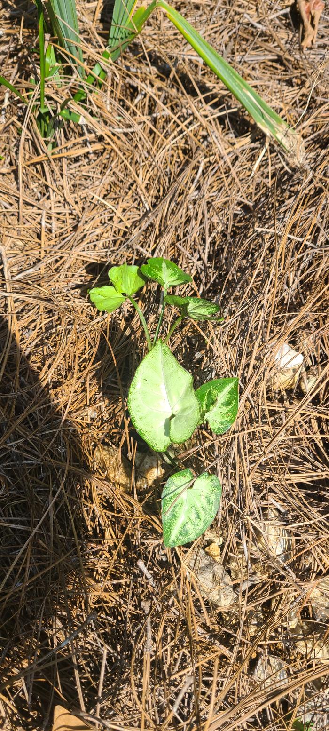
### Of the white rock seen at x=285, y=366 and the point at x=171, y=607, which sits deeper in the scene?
white rock seen at x=285, y=366

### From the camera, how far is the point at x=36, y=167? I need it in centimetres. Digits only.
46.9

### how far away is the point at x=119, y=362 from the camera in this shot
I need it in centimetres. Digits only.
44.3

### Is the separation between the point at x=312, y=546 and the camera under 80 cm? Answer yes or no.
yes

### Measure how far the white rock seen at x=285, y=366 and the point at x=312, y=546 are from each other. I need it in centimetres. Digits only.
14.8

